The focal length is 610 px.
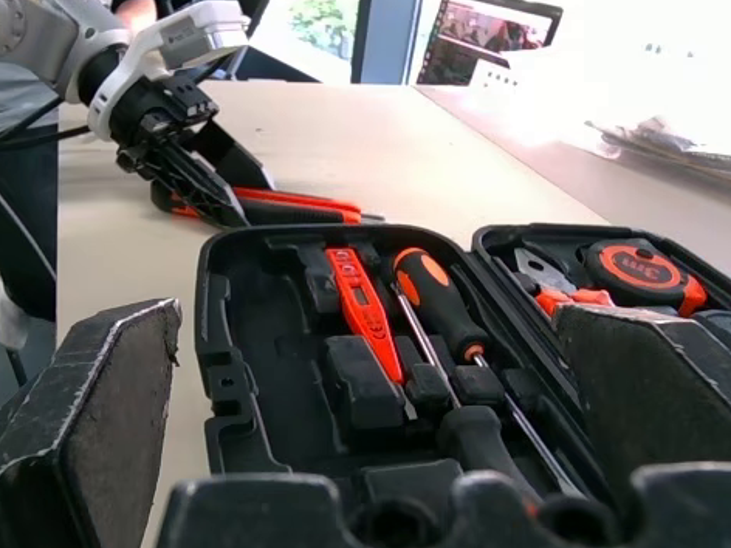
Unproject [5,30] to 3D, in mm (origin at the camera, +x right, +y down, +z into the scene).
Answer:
(-210, -143, 348)

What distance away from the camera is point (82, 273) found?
0.329 metres

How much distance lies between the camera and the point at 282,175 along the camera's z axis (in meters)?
0.500

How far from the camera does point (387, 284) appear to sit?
1.062ft

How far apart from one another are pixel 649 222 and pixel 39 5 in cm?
45.7

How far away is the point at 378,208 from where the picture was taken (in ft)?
1.526

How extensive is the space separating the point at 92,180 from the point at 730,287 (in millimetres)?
414

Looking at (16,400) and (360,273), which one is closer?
(16,400)

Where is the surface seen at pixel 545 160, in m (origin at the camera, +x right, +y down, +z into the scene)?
(0.174, -0.109, 0.605)

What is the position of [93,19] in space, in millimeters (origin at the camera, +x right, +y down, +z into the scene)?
(-167, -157, 371)

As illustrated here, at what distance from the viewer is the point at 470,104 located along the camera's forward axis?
72.2cm

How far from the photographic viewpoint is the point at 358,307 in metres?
0.288

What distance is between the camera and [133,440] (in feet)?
0.240

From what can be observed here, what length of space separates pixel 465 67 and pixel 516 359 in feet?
3.217

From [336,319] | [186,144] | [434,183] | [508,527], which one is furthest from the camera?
[434,183]

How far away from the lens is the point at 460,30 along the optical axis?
112.6 centimetres

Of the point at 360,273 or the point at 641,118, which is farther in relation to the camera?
the point at 641,118

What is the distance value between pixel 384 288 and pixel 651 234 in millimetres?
194

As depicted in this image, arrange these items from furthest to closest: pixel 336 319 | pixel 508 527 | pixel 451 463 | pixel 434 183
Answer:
pixel 434 183
pixel 336 319
pixel 451 463
pixel 508 527

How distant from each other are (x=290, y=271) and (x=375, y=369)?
0.321ft

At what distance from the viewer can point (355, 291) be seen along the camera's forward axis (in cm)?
30.0

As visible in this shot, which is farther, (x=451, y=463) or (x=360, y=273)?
(x=360, y=273)

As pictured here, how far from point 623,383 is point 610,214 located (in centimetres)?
45.5
